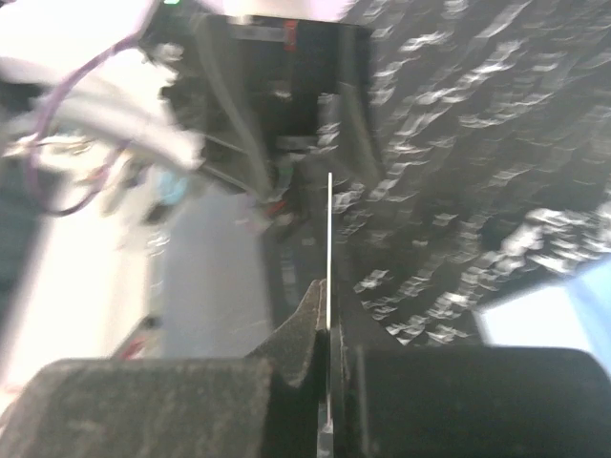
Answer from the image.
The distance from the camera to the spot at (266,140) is 31.7 centimeters.
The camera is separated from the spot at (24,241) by 240.7 centimeters.
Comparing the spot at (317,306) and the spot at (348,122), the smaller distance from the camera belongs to the spot at (317,306).
